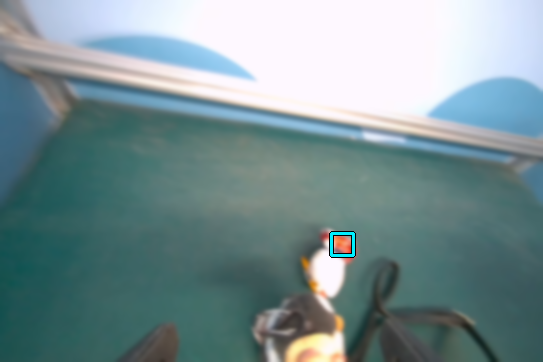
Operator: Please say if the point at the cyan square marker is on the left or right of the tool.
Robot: That's right.
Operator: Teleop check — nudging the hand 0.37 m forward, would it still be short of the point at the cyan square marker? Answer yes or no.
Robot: no
